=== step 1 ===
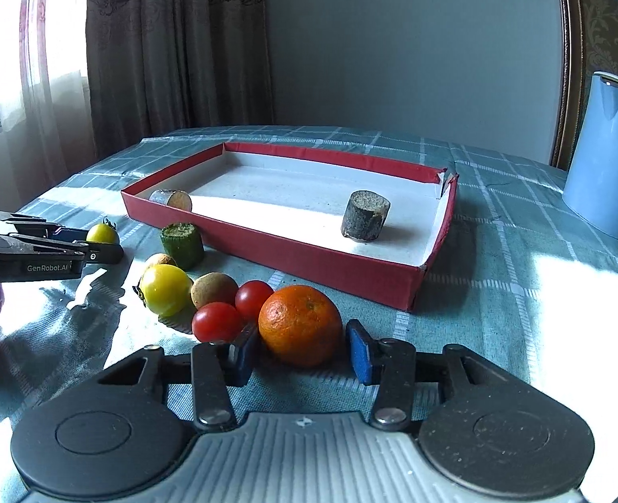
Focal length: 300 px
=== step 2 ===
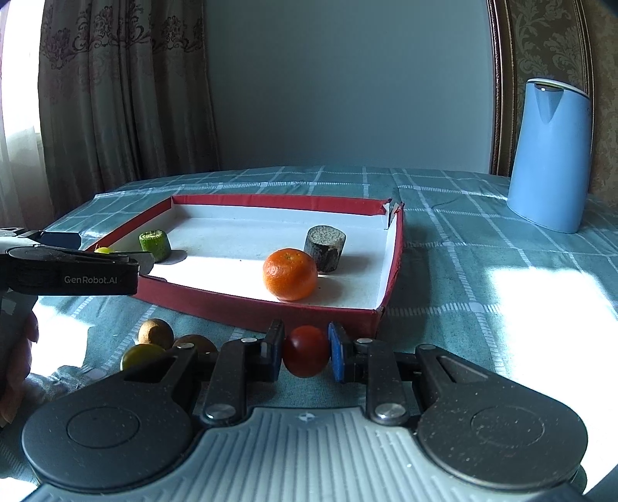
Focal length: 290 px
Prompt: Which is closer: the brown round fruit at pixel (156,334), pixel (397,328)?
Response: The brown round fruit at pixel (156,334)

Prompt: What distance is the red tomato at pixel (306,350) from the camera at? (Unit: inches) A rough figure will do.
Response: Roughly 5 inches

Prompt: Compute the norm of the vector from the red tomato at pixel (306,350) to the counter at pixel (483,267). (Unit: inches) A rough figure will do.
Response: Roughly 9 inches

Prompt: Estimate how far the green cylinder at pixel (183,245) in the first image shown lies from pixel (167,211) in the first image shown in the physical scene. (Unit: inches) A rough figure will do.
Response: Roughly 2 inches

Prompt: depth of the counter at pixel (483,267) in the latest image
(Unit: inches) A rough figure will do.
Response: Roughly 10 inches

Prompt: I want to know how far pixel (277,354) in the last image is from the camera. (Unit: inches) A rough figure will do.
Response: Roughly 4 inches

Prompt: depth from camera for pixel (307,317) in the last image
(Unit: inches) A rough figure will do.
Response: Roughly 7 inches

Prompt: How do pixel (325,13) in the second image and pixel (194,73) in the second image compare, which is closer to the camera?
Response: Pixel (325,13) in the second image

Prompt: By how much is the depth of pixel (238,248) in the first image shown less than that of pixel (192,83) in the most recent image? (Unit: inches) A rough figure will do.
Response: 35 inches

